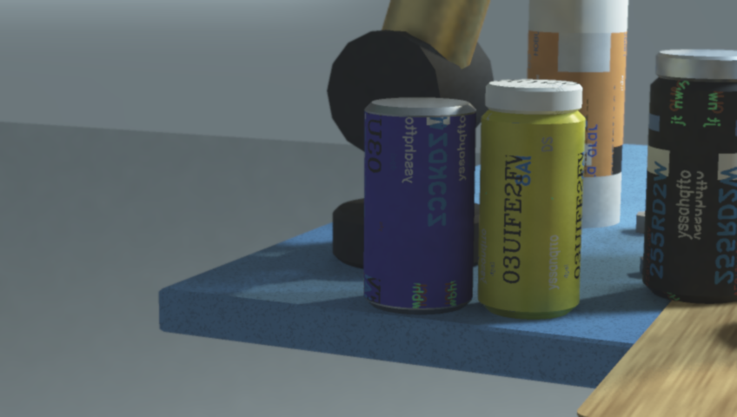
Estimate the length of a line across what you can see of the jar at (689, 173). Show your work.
Physical span ~ 15.2 cm
Endpoints: (689, 49), (689, 302)
Apparent span = 302 - 49 = 253 px
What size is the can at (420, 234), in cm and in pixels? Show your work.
Physical span ~ 12.8 cm
Endpoints: (420, 97), (420, 314)
Apparent span = 314 - 97 = 217 px
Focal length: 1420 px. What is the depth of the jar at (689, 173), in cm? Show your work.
Depth = focal length * physical span / apparent span = 1420 * 15.2 / 253 = 85.3 cm
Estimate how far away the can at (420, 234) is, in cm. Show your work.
Depth = focal length * physical span / apparent span = 1420 * 12.8 / 217 = 83.8 cm
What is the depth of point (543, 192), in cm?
80.7
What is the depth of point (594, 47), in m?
1.076
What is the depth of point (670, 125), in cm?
84.6
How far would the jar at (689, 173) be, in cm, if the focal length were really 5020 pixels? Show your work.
Depth = focal length * physical span / apparent span = 5020 * 15.2 / 253 = 301.6 cm
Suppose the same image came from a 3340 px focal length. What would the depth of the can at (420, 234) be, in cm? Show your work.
Depth = focal length * physical span / apparent span = 3340 * 12.8 / 217 = 197.0 cm
